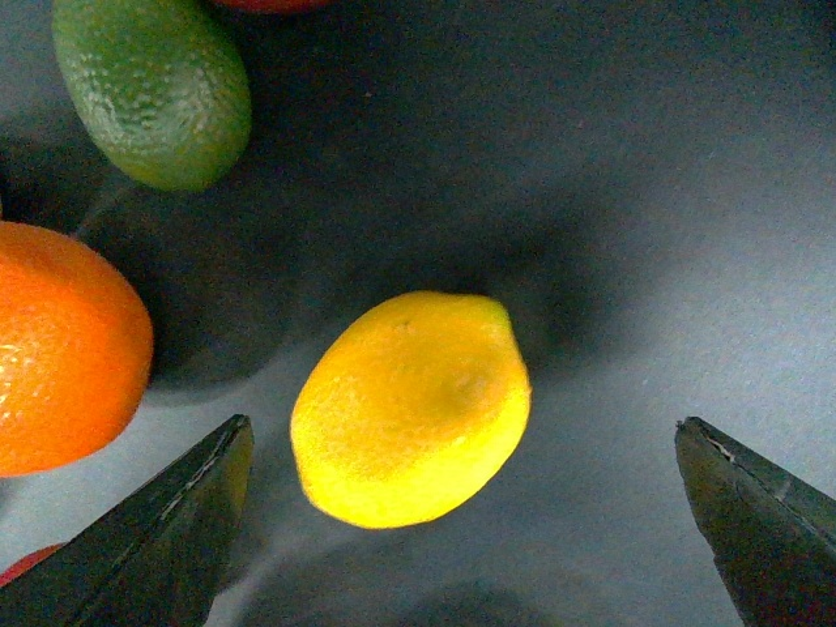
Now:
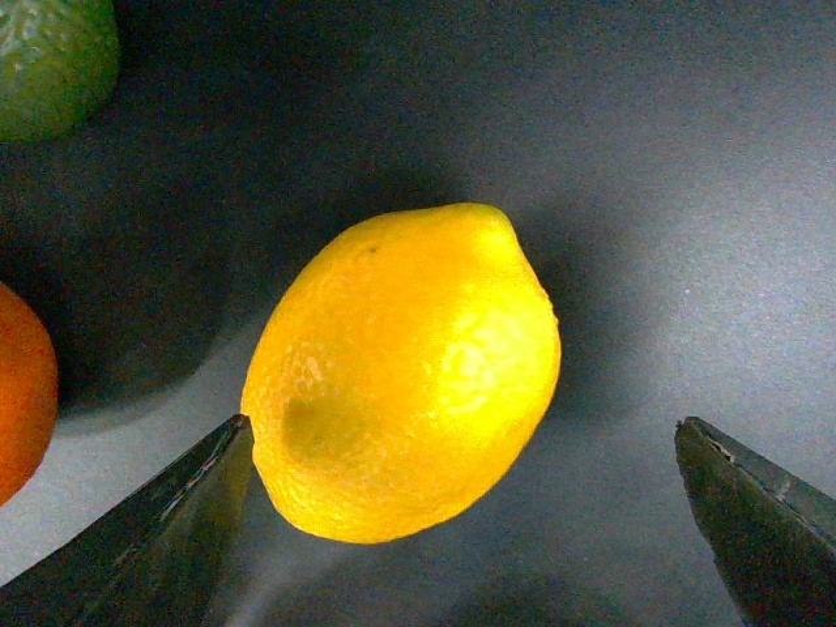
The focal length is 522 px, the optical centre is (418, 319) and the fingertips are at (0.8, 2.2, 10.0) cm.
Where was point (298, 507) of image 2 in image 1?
[321, 491]
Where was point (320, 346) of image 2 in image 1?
[359, 383]
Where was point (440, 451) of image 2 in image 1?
[429, 469]
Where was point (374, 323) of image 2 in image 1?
[398, 374]
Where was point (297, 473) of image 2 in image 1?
[325, 468]
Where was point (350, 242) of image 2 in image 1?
[392, 312]
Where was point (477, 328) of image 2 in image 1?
[468, 388]
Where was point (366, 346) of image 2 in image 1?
[390, 389]
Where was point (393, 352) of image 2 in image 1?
[408, 396]
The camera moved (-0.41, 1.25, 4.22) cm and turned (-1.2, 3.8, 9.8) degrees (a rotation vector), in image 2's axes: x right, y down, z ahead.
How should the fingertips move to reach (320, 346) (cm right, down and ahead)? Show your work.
Match in image 1: (359, 383)
Lens distortion: small
Without the rotation = (359, 383) rotated by (1.2, -3.8, -9.8) degrees = (335, 385)
Disparity in y = 385 - 346 = 39 px
Pixels from centre = 385 - 319 = 66 px
Depth = (focal length · move down - pixels from centre · move ahead) / disparity = (522 · 1.25 - 66 · 4.22) / 39 = (652.5 - 278.52) / 39 = 373.98 / 39 = 9.6 cm
Right of the camera = (x - centre x) · depth / focal length = (320 - 418) · 9.6 / 522 = -1.8 cm
Down from the camera = (y - centre y) · depth / focal length = (346 - 319) · 9.6 / 522 = 0.5 cm
Offset = (right, down, depth) - fingertips = (-1.8, 0.5, 9.6) - (0.8, 2.2, 10.0) = (-2.6, -1.7, -0.4) cm
Would closing now pinch that exact spot? maybe
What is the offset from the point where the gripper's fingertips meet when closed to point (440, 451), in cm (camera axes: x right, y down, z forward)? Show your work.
Match in image 1: (429, 469)
Lens distortion: small
Without the rotation = (429, 469) rotated by (1.2, -3.8, -9.8) degrees = (419, 456)
Disparity in x = 419 - 440 = -21 px
Pixels from centre = 419 - 418 = 1 px
Depth = (focal length · move right - pixels from centre · move ahead) / disparity = (522 · (-0.41) - 1 · 4.22) / (-21) = (-214.02 - 4.22) / (-21) = -218.24 / (-21) = 10.4 cm
Right of the camera = (x - centre x) · depth / focal length = (440 - 418) · 10.4 / 522 = 0.4 cm
Down from the camera = (y - centre y) · depth / focal length = (451 - 319) · 10.4 / 522 = 2.6 cm
Offset = (right, down, depth) - fingertips = (0.4, 2.6, 10.4) - (0.8, 2.2, 10.0) = (-0.4, 0.4, 0.4) cm
Would closing now pinch that exact spot? yes
